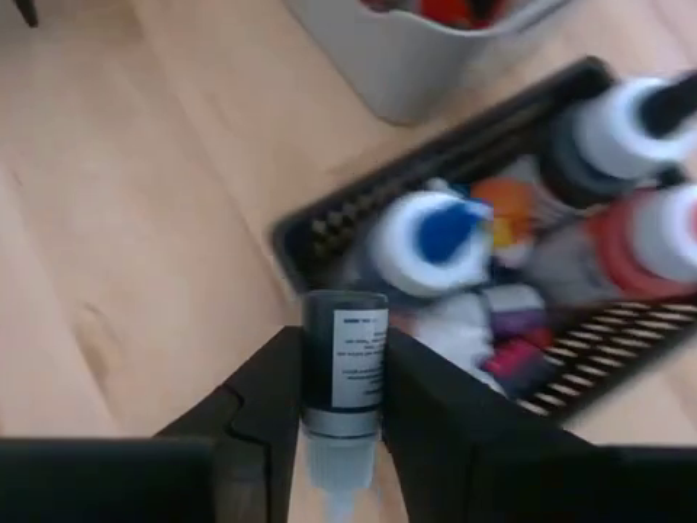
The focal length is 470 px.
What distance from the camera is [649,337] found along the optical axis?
0.182 m

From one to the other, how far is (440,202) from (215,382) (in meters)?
0.132

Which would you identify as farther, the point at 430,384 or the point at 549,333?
the point at 549,333

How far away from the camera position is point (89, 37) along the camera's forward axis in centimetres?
22.8

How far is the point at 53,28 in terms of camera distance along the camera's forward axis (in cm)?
22.6

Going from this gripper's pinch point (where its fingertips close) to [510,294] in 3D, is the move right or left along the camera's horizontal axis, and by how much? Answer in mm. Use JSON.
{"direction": "right", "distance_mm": 62}

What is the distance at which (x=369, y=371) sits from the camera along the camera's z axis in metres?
0.092

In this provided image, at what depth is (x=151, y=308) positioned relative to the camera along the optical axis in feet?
0.675

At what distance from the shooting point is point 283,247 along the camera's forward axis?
0.540ft

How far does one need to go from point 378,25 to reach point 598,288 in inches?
4.96

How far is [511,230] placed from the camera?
0.610 ft

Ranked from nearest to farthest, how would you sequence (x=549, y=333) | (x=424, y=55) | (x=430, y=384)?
(x=430, y=384) < (x=424, y=55) < (x=549, y=333)

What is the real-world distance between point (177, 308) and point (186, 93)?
10.7 cm

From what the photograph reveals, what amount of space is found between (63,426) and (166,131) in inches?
5.61

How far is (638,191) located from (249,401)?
0.142m

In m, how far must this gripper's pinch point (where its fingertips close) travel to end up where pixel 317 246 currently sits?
0.077

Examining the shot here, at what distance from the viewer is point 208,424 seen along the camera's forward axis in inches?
2.38

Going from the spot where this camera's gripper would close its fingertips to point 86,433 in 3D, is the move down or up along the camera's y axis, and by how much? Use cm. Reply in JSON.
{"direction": "down", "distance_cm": 5.5}

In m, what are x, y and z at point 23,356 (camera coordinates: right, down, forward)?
(-0.143, 0.042, 0.194)

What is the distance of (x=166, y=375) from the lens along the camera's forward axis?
0.660ft

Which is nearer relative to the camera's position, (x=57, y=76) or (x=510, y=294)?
(x=510, y=294)

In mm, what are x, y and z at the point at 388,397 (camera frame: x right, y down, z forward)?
(8, 27, 94)

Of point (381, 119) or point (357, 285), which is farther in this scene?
point (381, 119)

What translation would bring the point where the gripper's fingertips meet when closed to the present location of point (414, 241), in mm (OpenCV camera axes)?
(17, -24, 17)

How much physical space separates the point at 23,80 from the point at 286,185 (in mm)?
141

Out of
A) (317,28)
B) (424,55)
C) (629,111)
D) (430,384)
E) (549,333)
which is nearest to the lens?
(430,384)

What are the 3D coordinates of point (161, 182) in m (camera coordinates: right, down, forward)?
(-0.089, -0.038, 0.218)
